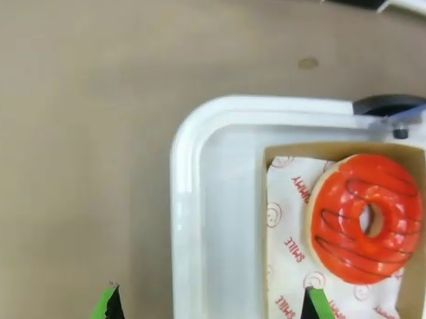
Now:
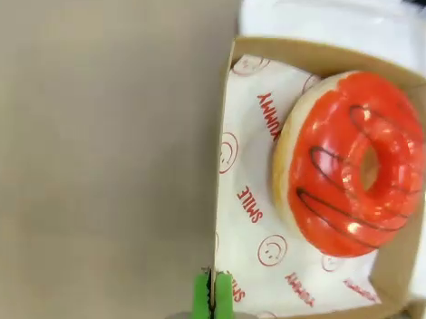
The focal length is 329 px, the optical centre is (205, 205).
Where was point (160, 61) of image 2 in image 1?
[96, 202]
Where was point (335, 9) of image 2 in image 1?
[277, 134]
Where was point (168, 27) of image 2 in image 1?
[103, 167]
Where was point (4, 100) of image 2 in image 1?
out of view
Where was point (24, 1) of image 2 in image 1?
out of view
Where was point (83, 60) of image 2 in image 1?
[28, 197]
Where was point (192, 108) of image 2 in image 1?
[128, 250]
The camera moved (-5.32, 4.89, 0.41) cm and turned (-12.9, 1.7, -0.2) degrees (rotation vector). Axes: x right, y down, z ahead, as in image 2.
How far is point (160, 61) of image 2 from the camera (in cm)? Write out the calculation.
In image 1: (96, 202)
Lens distortion: too large to triangulate
Depth by eye ≈ 21.6 cm
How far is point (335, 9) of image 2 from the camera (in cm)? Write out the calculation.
In image 1: (277, 134)
Lens distortion: too large to triangulate
Depth by eye ≈ 20.1 cm
